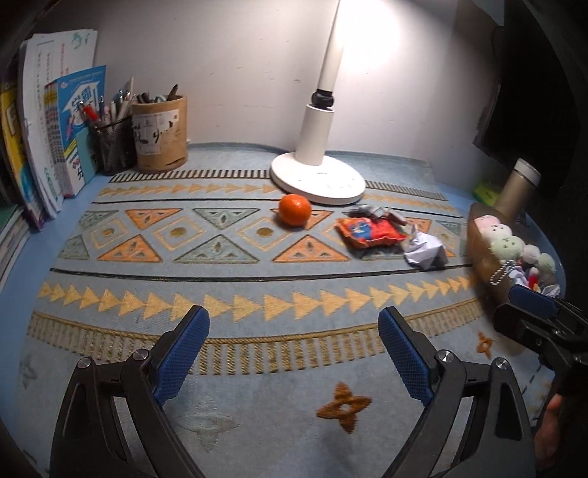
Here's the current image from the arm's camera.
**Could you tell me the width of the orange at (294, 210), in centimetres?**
3.7

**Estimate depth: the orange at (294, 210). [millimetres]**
253

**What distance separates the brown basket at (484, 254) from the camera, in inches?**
8.1

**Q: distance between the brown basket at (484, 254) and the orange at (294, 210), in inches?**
9.8

